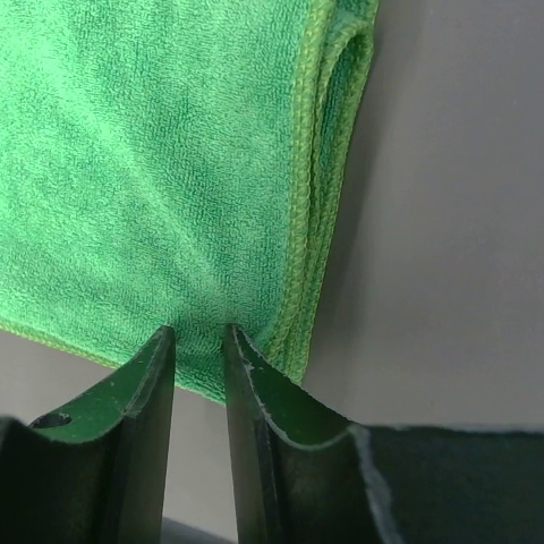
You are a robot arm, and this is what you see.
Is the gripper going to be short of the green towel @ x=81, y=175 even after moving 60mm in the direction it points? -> Nope.
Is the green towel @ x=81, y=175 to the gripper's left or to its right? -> My answer: left.
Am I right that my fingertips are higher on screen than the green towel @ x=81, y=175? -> Nope.
